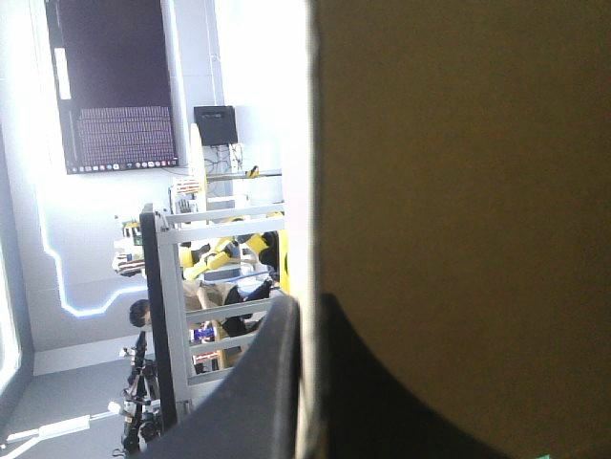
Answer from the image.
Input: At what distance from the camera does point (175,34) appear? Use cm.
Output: Approx. 582.4 cm.
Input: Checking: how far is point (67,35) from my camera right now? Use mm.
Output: Approx. 5463 mm.
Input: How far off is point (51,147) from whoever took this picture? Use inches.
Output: Approx. 216.2 in.
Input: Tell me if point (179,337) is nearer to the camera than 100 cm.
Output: No.
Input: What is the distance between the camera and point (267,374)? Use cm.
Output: Approx. 8.1 cm.
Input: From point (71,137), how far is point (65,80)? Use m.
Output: Approx. 0.640 m.
